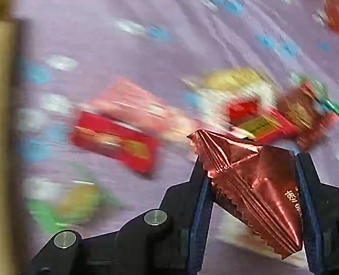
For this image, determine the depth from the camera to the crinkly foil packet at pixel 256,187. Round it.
4 inches
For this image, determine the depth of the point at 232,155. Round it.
4 inches
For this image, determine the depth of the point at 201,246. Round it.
3 inches
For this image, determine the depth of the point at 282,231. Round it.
3 inches
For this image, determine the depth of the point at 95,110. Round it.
9 inches
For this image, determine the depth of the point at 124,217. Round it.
8 inches
